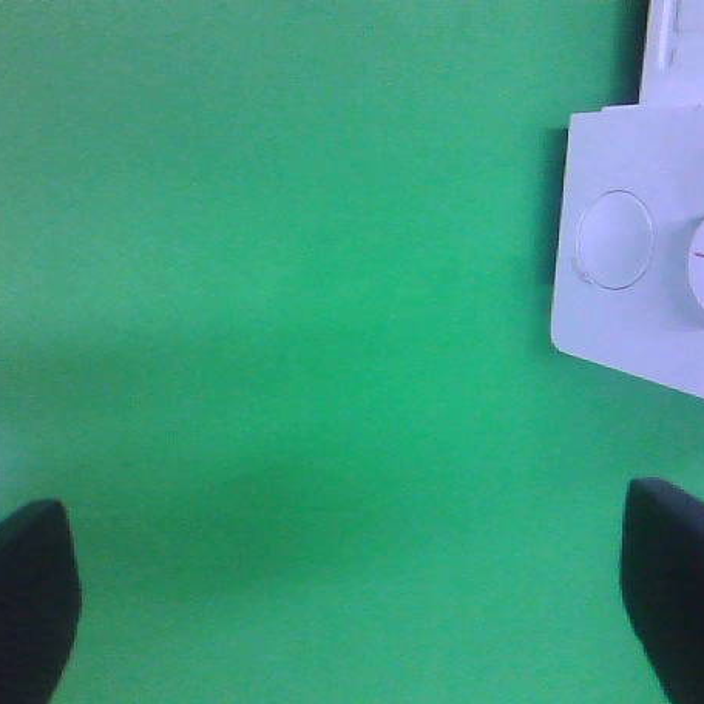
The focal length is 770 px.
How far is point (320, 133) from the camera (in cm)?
25.9
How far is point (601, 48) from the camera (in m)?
0.302
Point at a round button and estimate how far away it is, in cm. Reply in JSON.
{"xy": [613, 246], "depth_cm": 27.1}
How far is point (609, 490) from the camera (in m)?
0.377
